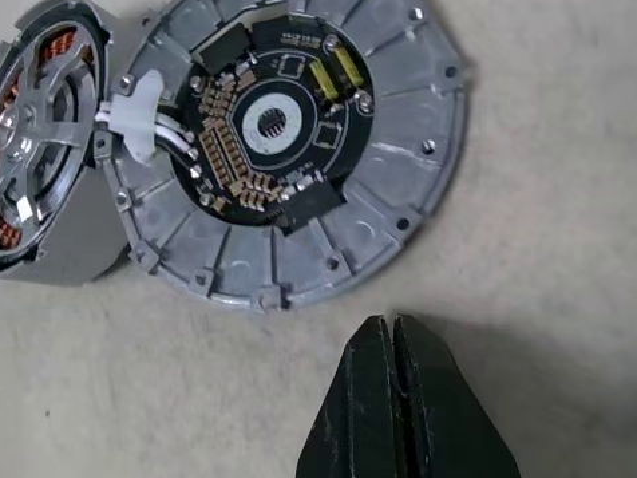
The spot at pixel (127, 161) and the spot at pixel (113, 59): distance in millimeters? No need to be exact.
~31 millimetres
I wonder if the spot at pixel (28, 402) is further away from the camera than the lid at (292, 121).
Yes
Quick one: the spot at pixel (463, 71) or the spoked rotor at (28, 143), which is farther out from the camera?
The spoked rotor at (28, 143)
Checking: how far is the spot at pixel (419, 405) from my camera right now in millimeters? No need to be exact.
~71 millimetres
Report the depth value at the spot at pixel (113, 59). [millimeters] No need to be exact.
~144 millimetres
